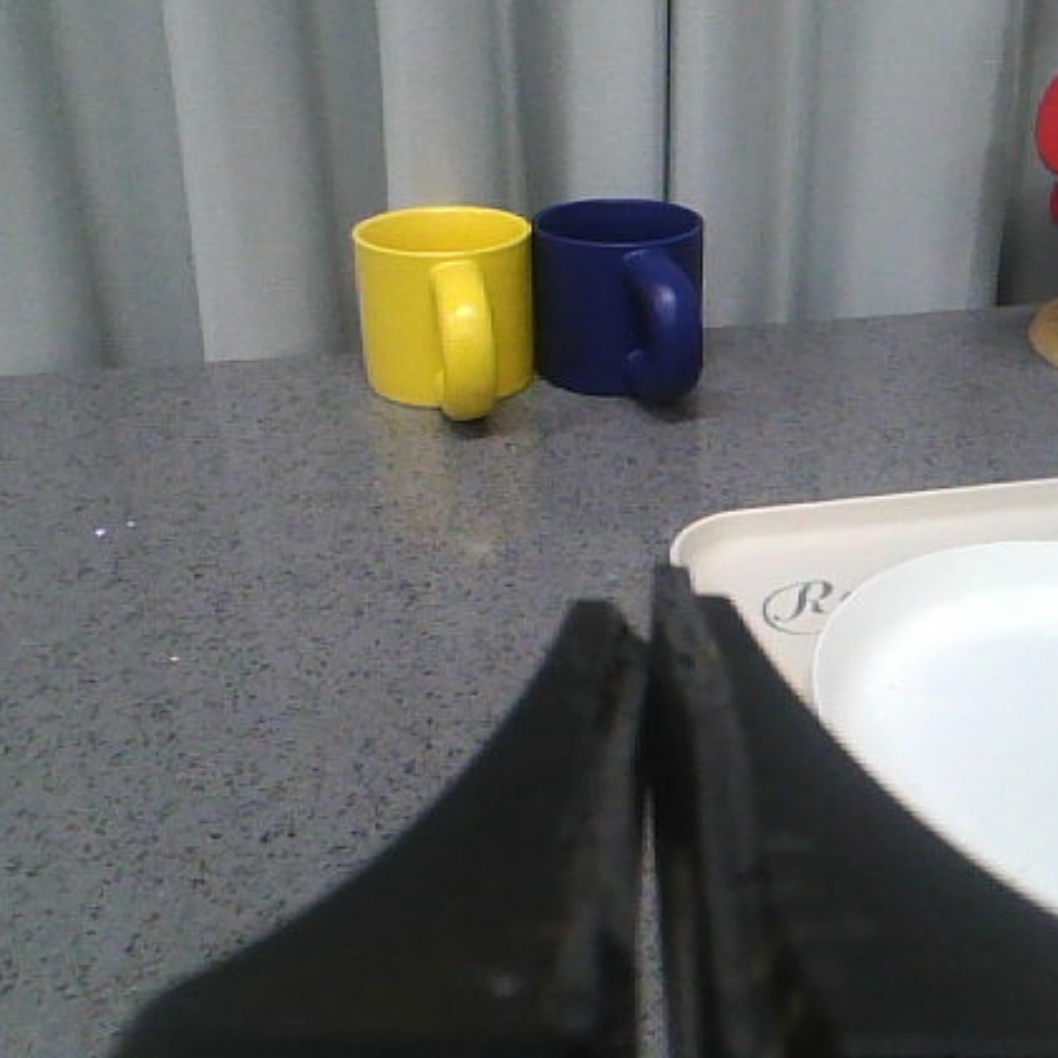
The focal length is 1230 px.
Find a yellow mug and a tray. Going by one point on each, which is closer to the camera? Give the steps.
Yellow mug: pixel (444, 270), depth ~ 57.8 cm
Tray: pixel (784, 565), depth ~ 47.4 cm
Comparison: 47.4 < 57.8
Answer: tray
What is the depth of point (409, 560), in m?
0.480
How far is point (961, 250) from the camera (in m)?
0.724
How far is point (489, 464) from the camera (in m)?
0.558
